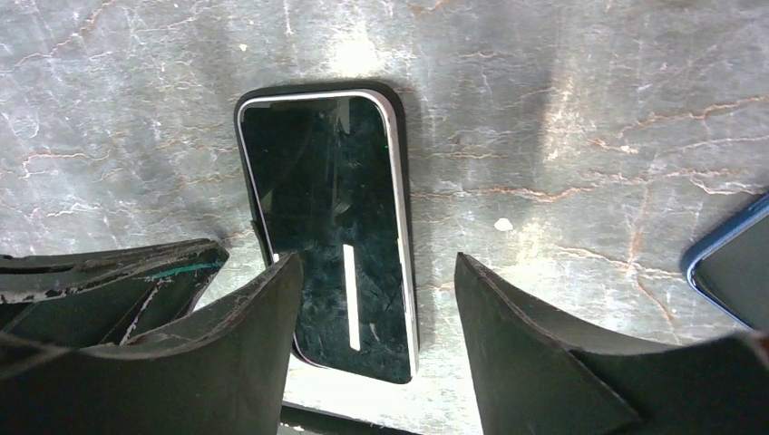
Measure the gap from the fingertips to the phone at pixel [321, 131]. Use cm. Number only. 5.9
